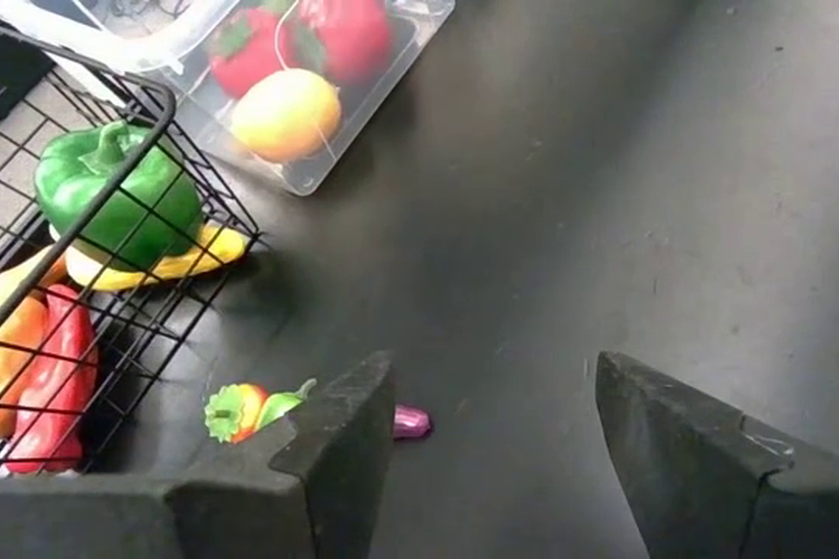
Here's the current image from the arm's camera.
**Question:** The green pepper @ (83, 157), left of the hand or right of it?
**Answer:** left

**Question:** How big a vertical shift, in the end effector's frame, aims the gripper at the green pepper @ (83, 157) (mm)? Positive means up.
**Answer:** +28

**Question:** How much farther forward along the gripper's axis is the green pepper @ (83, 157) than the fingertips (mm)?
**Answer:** 176

